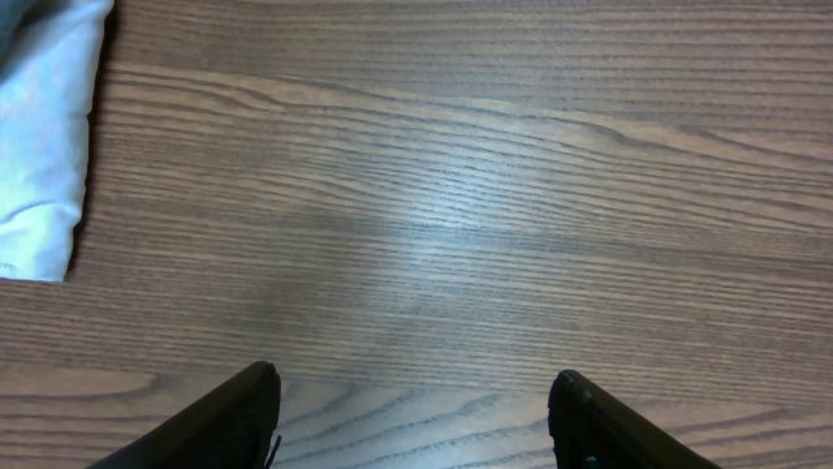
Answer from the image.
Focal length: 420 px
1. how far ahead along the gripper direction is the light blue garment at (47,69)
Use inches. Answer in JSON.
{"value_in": 4.9}
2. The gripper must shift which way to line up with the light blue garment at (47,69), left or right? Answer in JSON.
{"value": "left"}
